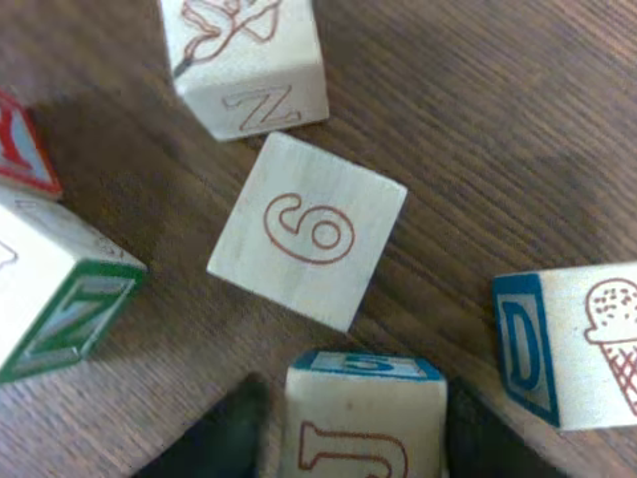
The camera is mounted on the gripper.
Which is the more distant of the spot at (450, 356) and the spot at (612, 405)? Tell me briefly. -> The spot at (450, 356) is further.
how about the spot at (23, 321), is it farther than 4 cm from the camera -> Yes
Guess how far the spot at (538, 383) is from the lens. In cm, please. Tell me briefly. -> About 8.4 cm.
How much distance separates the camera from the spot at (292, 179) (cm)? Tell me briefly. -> It's roughly 8.5 cm from the lens.
